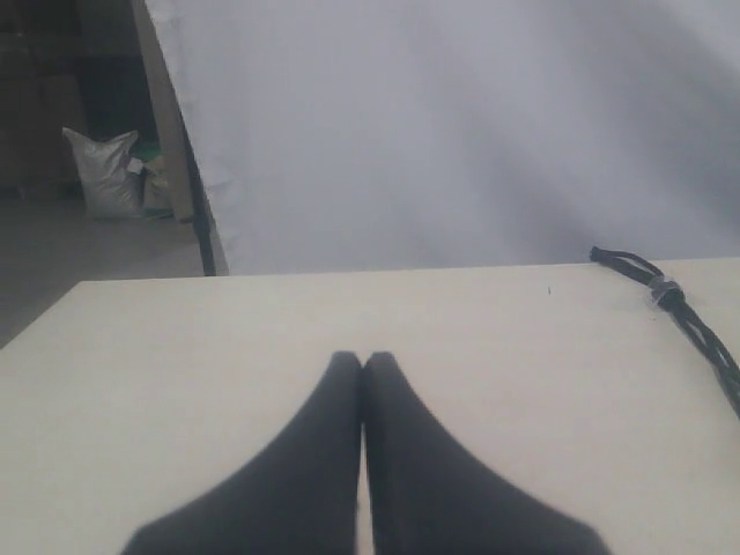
[request] Range to point (243,352)?
A) 146 millimeters
B) 289 millimeters
C) 571 millimeters
D) 1128 millimeters
[reply] C)
[request] How far does the camera sit from point (475,252)?
A) 224 millimeters
B) 1021 millimeters
C) 105 millimeters
D) 478 millimeters
[reply] B)
[request] Kindly provide the distance between point (243,352) and point (106,261).
A) 1169 millimeters
B) 2375 millimeters
C) 4827 millimeters
D) 575 millimeters
[reply] B)
[request] Which is at a greater distance from the camera, point (510,212) or point (106,261)?
A) point (510,212)
B) point (106,261)
[reply] B)
[request] How far back from the lens is point (681,287)?
A) 1283 millimeters
B) 665 millimeters
[reply] B)
[request] What depth would a depth sensor at the camera report for point (297,155)?
A) 2634 millimeters
B) 4299 millimeters
C) 988 millimeters
D) 1613 millimeters
[reply] C)
[request] How far would I have to move to get from point (510,212) to point (297,155) in a straight line?
A) 1774 millimeters
B) 383 millimeters
C) 825 millimeters
[reply] B)
